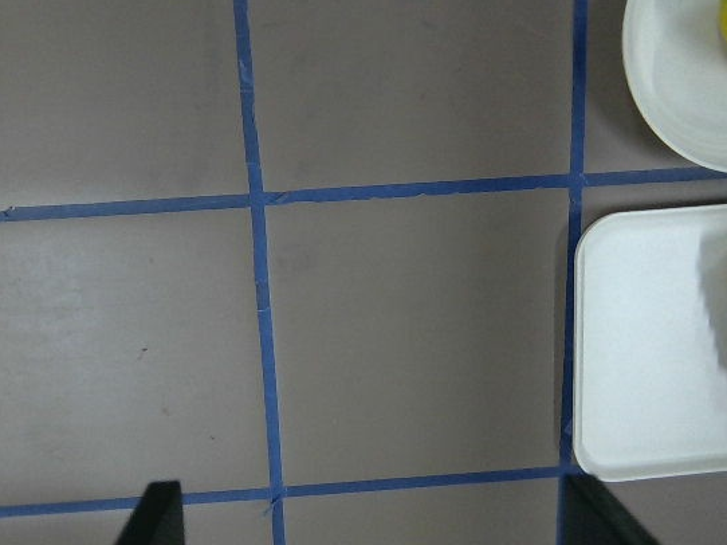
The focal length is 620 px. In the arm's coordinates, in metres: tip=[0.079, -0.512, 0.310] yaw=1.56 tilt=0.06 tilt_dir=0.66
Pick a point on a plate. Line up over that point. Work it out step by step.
Plate: pixel (660, 400)
Spot straight below the gripper: (321, 275)
Offset right in the picture: about 0.273 m
Offset up in the picture: about -0.112 m
Picture right, in the arm's axes = (cos(yaw), sin(yaw)) = (cos(1.56), sin(1.56)) = (0.011, 1.000)
Picture up, in the arm's axes = (-sin(yaw), cos(yaw)) = (-1.000, 0.011)
Move = offset right * picture right + offset up * picture up = 0.273 * (0.011, 1.000) + (-0.112) * (-1.000, 0.011) = (0.115, 0.272) m
New position = tip + move = (0.079, -0.512) + (0.115, 0.272) = (0.194, -0.240) m
Distance to move = sqrt(0.115^2 + 0.272^2) = 0.295 m
Lined up before moving (within 0.02 m)? 0.295 >= 0.02, so no
